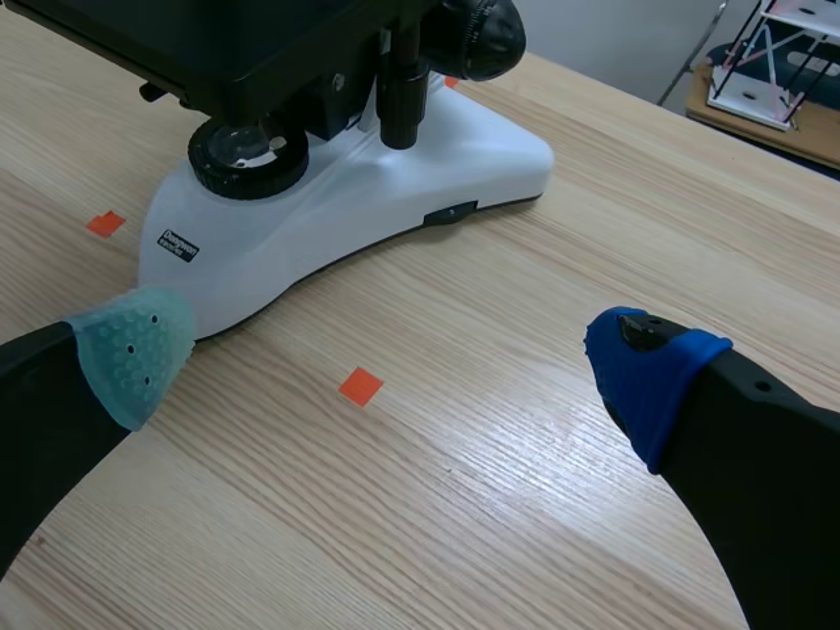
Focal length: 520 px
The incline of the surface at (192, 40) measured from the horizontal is 6°.
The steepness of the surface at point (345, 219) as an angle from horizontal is 85°.
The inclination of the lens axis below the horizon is 59°.
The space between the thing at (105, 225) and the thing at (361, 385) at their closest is 20 cm.
